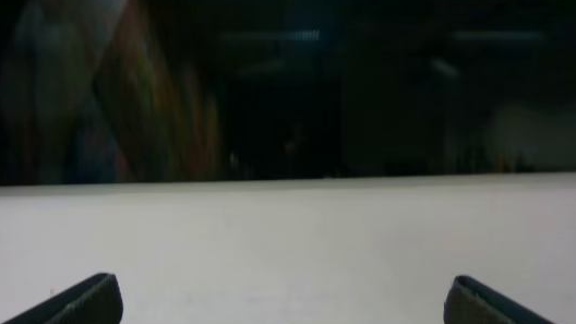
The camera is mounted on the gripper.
Q1. How much is the distance from the point at x=260, y=83 to the point at x=70, y=87 (cm)? Number only.
A1. 38.8

Q2. Tell me how far into the scene the point at x=48, y=288 sits, measured from the camera. Measure in cm. Number only.
A2. 68.8

Q3. distance from camera to the point at x=260, y=83 (cm)? Number only.
A3. 71.8

Q4. how far away is the point at x=182, y=6 from the point at x=87, y=307
Measure in cm. Number only.
A4. 72.2

Q5. Could you tell me how far apart the point at x=126, y=134 and the point at x=239, y=68 really are (cm)? Number only.
A5. 27.0

